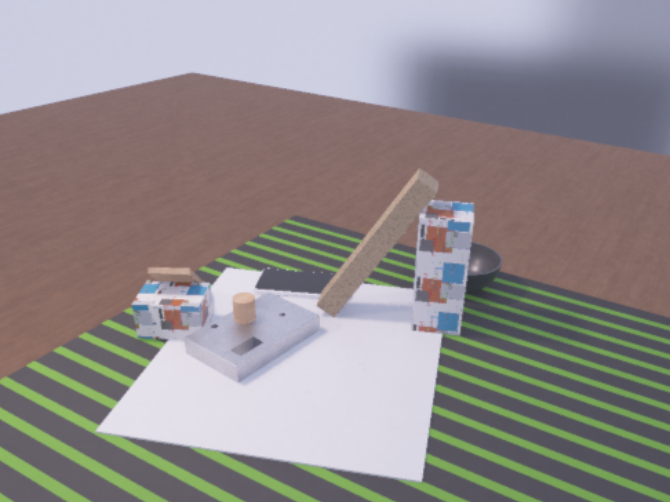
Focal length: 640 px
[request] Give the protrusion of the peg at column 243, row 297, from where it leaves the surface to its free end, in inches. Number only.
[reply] 1.3
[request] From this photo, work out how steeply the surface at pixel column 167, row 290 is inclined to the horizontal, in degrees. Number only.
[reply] 0
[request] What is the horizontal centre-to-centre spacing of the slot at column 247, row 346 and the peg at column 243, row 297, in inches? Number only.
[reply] 2.7
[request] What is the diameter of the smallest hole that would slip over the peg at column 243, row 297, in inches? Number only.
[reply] 1.2
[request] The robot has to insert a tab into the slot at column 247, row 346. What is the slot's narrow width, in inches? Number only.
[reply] 0.8
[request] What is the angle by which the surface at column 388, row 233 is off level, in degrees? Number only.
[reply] 90
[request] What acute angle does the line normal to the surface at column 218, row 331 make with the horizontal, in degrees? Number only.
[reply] 88
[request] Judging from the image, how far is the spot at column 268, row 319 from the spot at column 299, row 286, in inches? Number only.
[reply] 5.0
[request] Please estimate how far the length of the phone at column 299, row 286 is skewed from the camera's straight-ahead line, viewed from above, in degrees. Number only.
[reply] 82
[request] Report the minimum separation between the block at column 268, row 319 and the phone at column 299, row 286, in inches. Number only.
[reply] 1.2
